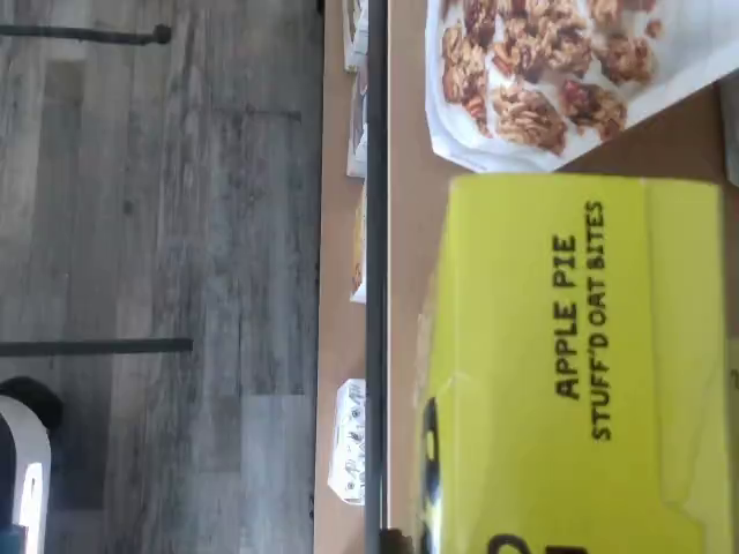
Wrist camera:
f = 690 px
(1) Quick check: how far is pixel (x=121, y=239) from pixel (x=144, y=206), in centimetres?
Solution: 5.8
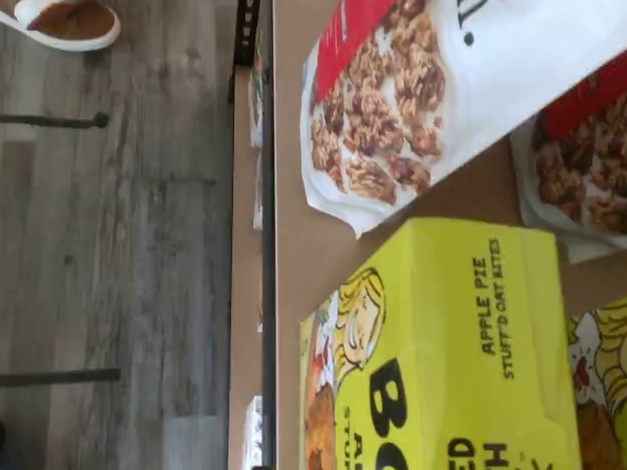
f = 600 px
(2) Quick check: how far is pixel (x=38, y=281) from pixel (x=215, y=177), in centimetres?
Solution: 35.2
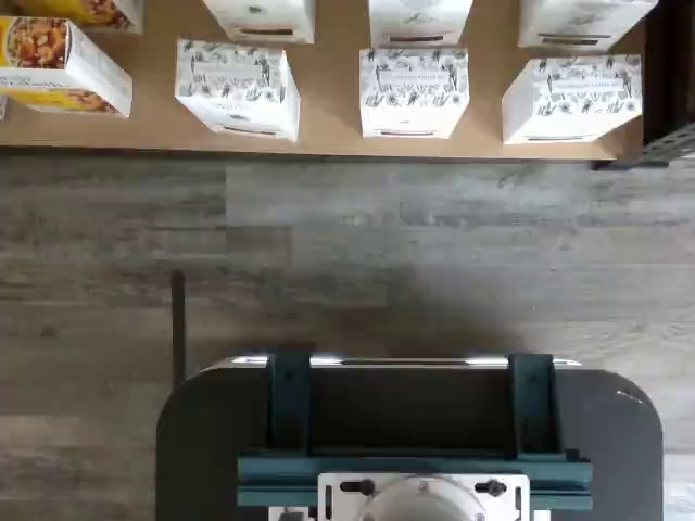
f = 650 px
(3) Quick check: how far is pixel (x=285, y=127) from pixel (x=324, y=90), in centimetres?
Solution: 11.4
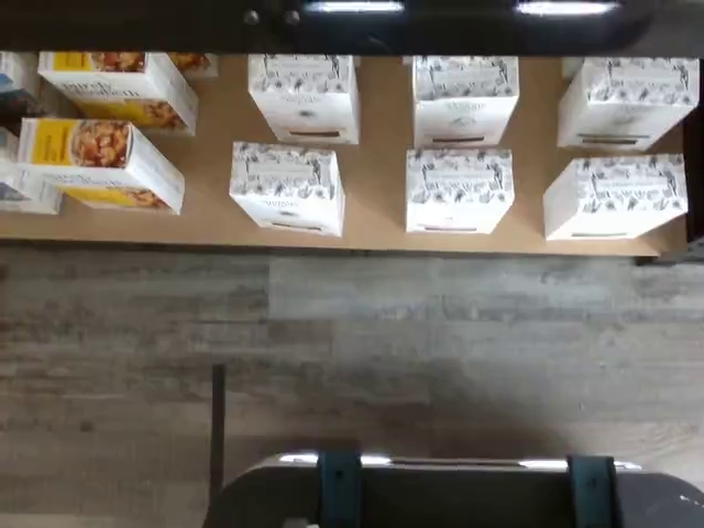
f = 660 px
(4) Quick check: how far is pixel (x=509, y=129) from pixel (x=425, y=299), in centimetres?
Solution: 27.8
